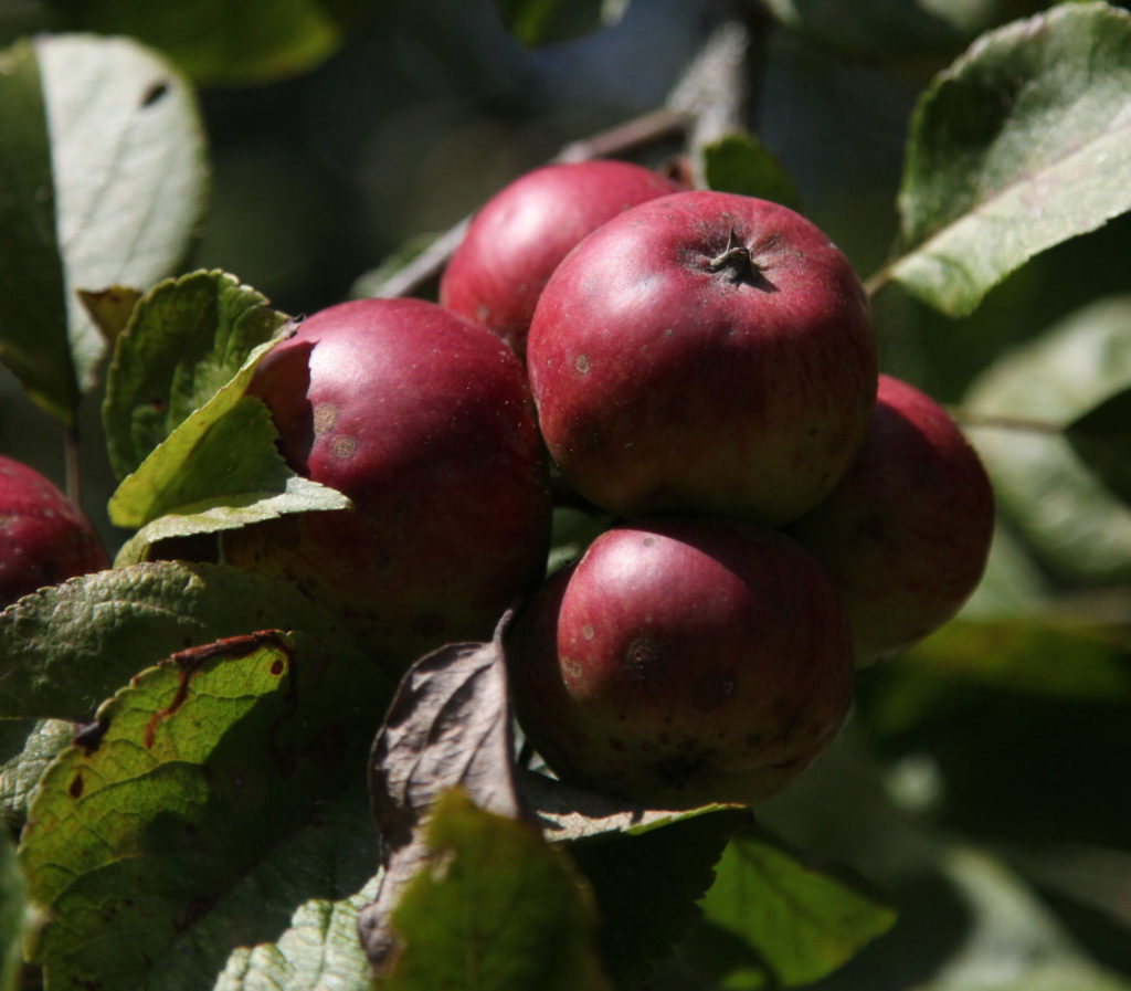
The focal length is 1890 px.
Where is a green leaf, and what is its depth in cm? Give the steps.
Location: (120, 171)
Edges: (93, 378), (116, 39)
Apparent size = √((116 − 93)² + (378 − 39)²) = 340 px
True size ≈ 7.2 cm
Distance from the camera = focal length × true size ÷ apparent size = 1890 × 7.2 ÷ 340 = 40.0 cm
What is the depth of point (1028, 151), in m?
0.35
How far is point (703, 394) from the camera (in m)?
0.30
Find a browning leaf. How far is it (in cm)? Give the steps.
Location: (432, 765)
Edges: (368, 955), (504, 615)
Apparent size = √((504 − 368)² + (955 − 615)²) = 366 px
True size ≈ 5.5 cm
Distance from the camera = focal length × true size ÷ apparent size = 1890 × 5.5 ÷ 366 = 28.4 cm
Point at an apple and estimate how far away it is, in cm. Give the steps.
Location: (405, 475)
Edges: (371, 298), (435, 645)
Apparent size = √((435 − 371)² + (645 − 298)²) = 353 px
True size ≈ 5.8 cm
Distance from the camera = focal length × true size ÷ apparent size = 1890 × 5.8 ÷ 353 = 31.1 cm
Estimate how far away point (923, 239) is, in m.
0.37
